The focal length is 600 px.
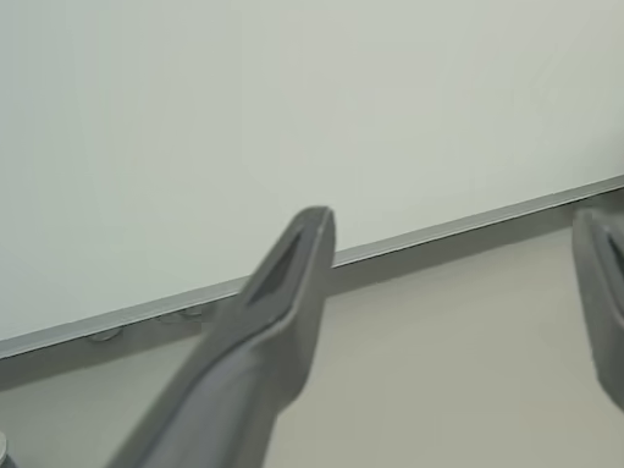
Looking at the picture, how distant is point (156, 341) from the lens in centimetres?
69.7

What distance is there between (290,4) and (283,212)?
0.200m

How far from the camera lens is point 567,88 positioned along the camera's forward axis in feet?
1.971

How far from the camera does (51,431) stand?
624mm

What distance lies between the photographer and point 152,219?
57.2 cm

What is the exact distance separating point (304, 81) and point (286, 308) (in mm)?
466

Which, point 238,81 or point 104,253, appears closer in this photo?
point 238,81

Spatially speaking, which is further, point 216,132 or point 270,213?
point 270,213

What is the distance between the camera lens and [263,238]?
614 millimetres

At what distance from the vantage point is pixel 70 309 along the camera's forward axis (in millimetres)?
609

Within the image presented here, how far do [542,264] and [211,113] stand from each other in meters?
0.431

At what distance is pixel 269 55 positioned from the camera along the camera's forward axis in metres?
0.509

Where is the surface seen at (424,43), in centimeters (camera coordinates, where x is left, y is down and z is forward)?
(-10.3, -17.6, 53.3)

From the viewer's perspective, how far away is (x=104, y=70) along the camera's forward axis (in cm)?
48.6

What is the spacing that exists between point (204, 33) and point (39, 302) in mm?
291

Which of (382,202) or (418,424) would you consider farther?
(382,202)

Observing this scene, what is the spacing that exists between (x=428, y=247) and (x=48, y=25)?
0.480 meters

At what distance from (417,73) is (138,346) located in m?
0.414

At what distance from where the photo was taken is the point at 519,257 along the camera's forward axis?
2.361 feet

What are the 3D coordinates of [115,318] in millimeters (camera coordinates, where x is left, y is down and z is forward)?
(184, 80, 628)

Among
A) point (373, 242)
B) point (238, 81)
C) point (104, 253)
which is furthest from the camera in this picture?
point (373, 242)

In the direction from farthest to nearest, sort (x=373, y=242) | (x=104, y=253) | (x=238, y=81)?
(x=373, y=242)
(x=104, y=253)
(x=238, y=81)

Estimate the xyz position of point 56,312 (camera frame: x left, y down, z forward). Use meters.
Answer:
(0.229, 0.071, 0.607)
